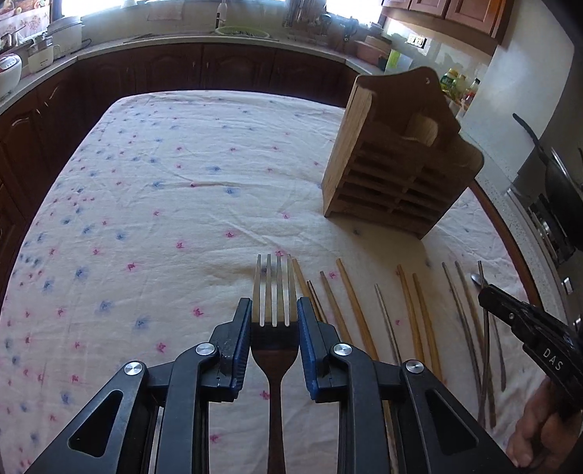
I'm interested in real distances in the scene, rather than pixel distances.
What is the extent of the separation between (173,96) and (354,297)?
18.15 inches

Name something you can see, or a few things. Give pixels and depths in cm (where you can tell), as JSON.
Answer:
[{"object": "cloth", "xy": [167, 206], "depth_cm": 21.4}, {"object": "fork", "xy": [274, 300]}]

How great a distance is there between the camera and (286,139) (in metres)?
0.341

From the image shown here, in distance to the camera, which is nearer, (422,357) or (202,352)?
(202,352)

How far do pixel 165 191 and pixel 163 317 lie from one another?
13.5 cm

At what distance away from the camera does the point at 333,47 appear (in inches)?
48.25

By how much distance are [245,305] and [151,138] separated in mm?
300

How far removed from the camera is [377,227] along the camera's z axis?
0.886ft

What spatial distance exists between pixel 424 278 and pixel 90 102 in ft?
5.183

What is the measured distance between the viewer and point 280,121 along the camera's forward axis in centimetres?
37.7

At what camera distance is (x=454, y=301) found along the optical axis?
0.235 metres

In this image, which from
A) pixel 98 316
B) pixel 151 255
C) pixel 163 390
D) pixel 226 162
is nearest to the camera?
pixel 163 390

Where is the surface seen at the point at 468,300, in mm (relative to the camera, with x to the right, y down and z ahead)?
(229, 79, 241)

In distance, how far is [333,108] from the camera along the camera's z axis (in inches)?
18.42

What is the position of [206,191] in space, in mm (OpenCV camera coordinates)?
(-88, -48, 237)

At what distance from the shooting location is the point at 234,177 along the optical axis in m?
0.262

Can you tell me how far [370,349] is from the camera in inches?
6.96

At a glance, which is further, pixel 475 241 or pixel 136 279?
pixel 475 241
